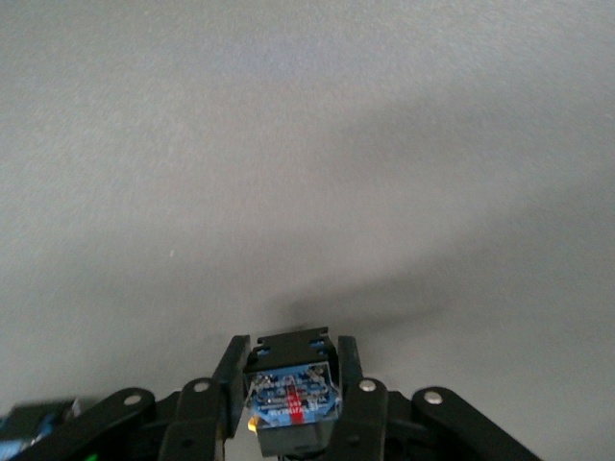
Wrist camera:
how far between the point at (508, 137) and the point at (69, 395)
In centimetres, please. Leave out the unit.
24.8
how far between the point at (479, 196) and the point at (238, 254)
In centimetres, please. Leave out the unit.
11.4
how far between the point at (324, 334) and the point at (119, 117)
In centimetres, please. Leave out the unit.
12.7
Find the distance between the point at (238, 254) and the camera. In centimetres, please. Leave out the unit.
17.3
